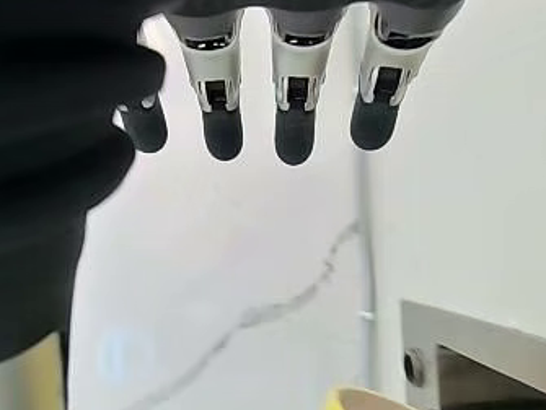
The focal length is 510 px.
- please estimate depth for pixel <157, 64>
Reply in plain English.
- Pixel <157, 64> is at a depth of 6.7 centimeters.
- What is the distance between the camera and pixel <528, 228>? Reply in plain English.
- Pixel <528, 228> is at a depth of 27.9 centimeters.
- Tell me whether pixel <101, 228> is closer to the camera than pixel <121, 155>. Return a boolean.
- false
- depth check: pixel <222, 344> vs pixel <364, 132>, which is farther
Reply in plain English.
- In terms of distance to the camera, between pixel <222, 344> and pixel <364, 132> the larger belongs to pixel <222, 344>.
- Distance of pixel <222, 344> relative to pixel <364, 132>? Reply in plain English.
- The Euclidean distance from pixel <364, 132> to pixel <222, 344> measures 36.0 centimeters.
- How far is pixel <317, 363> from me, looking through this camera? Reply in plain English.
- Seen from the camera, pixel <317, 363> lies at a depth of 49.4 centimeters.
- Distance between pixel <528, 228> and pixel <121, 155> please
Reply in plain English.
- Between pixel <528, 228> and pixel <121, 155>, the distance is 26.6 centimeters.
